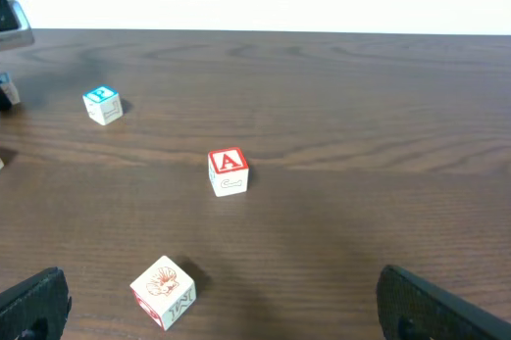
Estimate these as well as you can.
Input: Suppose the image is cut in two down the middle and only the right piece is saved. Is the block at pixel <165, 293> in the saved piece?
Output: no
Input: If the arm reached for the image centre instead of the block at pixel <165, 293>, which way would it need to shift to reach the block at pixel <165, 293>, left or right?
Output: left
